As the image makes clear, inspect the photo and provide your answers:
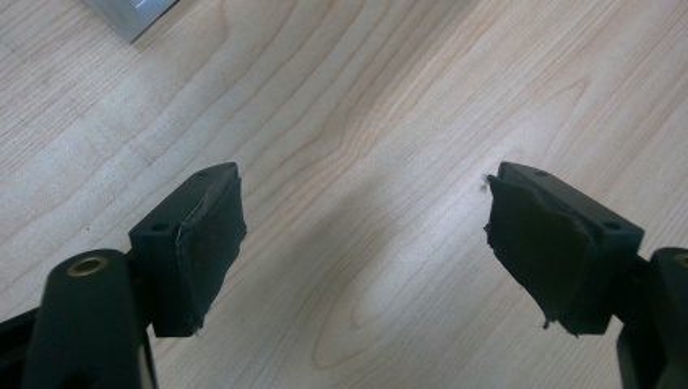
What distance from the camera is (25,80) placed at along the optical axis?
5.10 inches

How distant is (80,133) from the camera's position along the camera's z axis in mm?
131

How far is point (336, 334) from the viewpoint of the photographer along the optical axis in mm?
140

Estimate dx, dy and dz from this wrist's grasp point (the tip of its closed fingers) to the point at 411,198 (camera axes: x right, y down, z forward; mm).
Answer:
(18, 0, 36)

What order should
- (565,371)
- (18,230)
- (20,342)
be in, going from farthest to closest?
(565,371)
(18,230)
(20,342)

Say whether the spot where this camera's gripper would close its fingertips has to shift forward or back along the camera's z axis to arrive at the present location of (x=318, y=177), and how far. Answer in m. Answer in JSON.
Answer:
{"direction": "forward", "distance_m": 0.031}

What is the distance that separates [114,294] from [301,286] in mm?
83

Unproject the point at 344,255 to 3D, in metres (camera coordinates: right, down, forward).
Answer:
(0.000, 0.024, 0.142)

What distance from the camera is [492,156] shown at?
0.154 m

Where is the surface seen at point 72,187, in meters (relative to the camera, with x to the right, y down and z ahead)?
(-0.101, -0.003, 0.129)

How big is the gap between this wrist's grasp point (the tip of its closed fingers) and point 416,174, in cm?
4.4

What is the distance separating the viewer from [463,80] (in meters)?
0.154

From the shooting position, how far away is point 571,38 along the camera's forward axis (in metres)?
0.164

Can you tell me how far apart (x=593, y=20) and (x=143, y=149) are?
209 mm

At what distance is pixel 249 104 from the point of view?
14.1cm

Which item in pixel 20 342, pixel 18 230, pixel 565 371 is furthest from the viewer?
pixel 565 371

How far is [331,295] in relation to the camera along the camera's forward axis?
141 millimetres

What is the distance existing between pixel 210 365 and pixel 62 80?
4.77 inches

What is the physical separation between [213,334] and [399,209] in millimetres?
88

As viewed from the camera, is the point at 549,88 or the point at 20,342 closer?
the point at 20,342

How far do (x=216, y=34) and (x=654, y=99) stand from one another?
20.3cm

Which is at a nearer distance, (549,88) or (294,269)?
(294,269)

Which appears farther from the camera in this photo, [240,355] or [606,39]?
[606,39]

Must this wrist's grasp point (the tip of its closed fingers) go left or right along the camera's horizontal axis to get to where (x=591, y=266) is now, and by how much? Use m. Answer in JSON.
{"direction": "right", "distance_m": 0.038}

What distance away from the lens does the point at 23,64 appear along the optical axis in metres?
0.130

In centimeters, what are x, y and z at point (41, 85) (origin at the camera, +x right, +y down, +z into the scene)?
(-11.3, -4.1, 13.0)

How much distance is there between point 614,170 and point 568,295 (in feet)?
0.403
